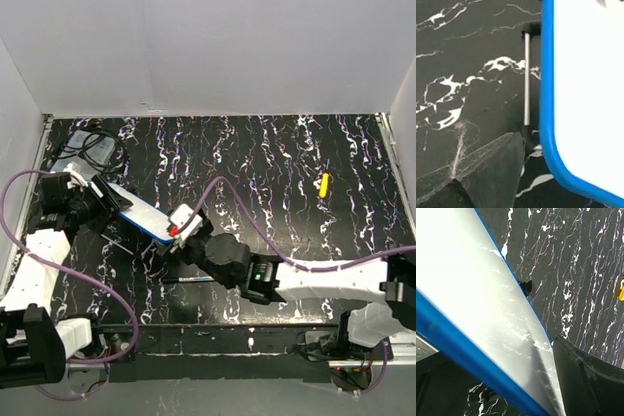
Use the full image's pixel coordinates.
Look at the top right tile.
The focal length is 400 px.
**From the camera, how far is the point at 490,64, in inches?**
The point at 490,64 sits about 16.7 inches away.

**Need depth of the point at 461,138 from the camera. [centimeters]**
The point at 461,138 sits about 38.2 centimeters away.

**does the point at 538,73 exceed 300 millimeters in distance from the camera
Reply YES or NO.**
YES

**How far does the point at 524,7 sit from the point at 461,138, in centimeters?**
About 17.3 centimeters.

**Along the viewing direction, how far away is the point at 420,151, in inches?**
Looks like 14.9 inches.

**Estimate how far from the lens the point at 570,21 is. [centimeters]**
Maybe 20.5 centimeters.

